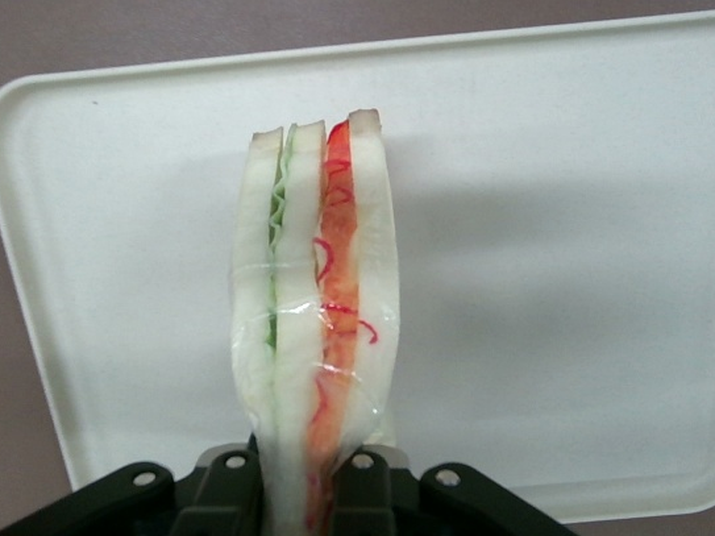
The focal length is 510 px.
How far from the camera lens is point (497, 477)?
0.977ft

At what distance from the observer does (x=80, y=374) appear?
0.904 ft

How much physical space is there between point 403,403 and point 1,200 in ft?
0.747

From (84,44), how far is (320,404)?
0.679ft

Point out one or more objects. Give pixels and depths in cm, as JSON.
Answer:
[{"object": "tray", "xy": [586, 265], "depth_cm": 26.2}, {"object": "wrapped sandwich", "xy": [317, 345], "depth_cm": 13.0}]

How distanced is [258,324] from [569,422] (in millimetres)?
223

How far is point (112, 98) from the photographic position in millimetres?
236

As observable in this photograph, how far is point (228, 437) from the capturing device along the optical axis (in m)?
0.288

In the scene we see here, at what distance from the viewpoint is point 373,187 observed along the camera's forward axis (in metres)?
0.146

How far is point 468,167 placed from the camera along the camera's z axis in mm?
248

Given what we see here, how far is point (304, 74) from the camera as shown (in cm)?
23.4

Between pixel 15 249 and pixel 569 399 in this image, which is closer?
pixel 15 249

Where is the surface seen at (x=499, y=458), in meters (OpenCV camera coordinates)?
(0.081, 0.109, 0.294)

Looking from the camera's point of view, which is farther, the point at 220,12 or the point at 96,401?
the point at 96,401

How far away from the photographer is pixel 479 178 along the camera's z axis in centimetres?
24.9

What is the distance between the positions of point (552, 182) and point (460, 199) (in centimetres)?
4.6

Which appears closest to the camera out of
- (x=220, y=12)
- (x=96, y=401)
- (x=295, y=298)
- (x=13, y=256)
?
(x=295, y=298)

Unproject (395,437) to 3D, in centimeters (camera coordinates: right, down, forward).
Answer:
(2.1, 9.6, 28.9)
